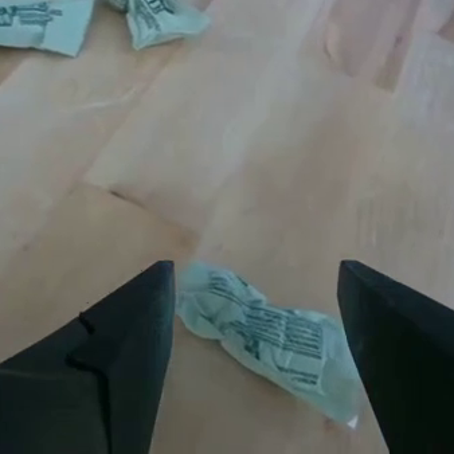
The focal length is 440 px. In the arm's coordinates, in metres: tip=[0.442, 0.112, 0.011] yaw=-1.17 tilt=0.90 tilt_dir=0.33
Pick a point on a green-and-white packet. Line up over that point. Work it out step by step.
Green-and-white packet: at (286, 341)
Spot straight below the gripper: (259, 300)
Offset right in the picture ~ 0.006 m
Offset up in the picture ~ -0.011 m
Picture right, in the arm's axes = (cos(yaw), sin(yaw)) = (cos(-1.17), sin(-1.17)) = (0.390, -0.921)
Picture up, in the arm's axes = (-sin(yaw), cos(yaw)) = (0.921, 0.390)
Move = offset right * picture right + offset up * picture up = 0.006 * (0.390, -0.921) + (-0.011) * (0.921, 0.390) = (-0.008, -0.010) m
New position = tip + move = (0.442, 0.112) + (-0.008, -0.010) = (0.434, 0.102) m
Distance to move = sqrt((-0.008)**2 + (-0.010)**2) = 0.013 m
Lined up to begin with (within 0.02 m)? 0.013 < 0.02, so yes
